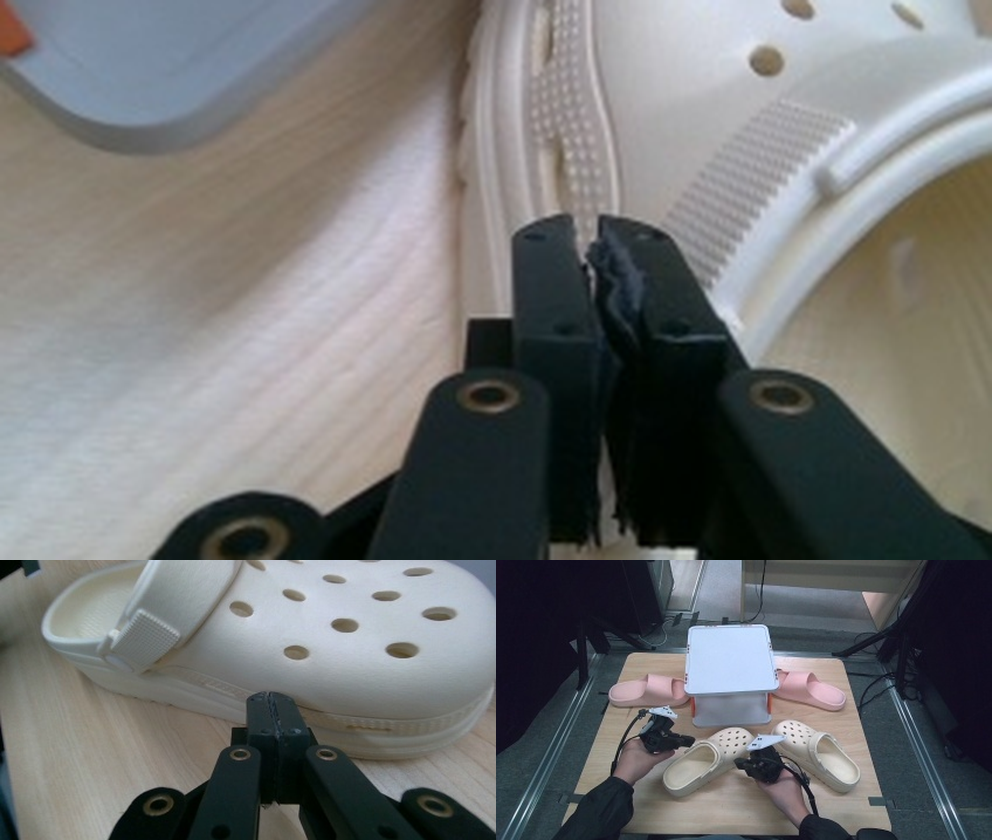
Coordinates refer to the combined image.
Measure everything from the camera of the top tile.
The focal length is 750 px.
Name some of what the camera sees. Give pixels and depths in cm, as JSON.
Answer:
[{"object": "clog", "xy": [848, 180], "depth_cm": 10.3}]

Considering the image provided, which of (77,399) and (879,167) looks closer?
(879,167)

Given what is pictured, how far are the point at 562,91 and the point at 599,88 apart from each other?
0.011m

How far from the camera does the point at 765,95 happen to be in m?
0.130

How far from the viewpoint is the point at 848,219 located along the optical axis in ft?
0.348

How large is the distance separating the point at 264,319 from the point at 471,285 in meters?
0.044

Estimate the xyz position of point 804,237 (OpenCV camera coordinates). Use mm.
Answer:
(44, -6, 107)

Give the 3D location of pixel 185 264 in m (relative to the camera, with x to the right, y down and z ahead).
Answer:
(-0.065, -0.003, 0.157)

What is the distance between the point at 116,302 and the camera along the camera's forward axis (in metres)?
0.151

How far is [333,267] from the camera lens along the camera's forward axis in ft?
0.545

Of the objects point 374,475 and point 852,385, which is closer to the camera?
point 374,475

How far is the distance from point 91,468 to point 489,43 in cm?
12.3

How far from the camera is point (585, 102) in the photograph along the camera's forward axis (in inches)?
5.67

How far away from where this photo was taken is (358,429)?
15.7 cm

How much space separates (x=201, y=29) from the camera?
0.166 metres

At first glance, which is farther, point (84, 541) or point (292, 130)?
point (292, 130)

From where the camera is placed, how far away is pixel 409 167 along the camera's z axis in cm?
17.9

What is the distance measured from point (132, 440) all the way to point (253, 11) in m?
0.097
